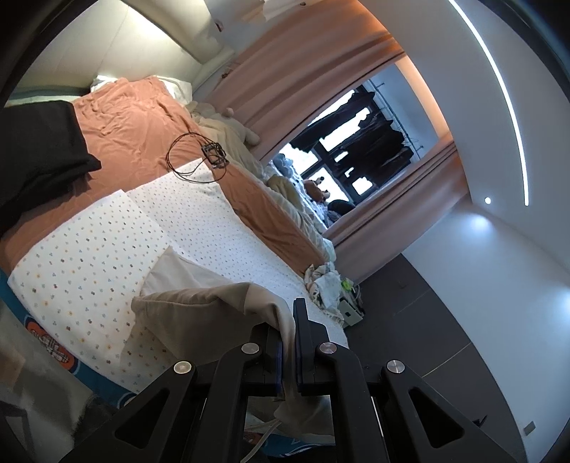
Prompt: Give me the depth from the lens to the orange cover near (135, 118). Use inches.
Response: 23

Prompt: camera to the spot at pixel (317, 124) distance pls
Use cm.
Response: 200

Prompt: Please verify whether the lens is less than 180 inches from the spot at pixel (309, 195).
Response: Yes

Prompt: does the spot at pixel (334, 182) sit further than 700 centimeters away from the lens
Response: No

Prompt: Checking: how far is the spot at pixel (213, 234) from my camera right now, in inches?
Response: 31

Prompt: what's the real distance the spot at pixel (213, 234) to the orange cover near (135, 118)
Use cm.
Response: 58

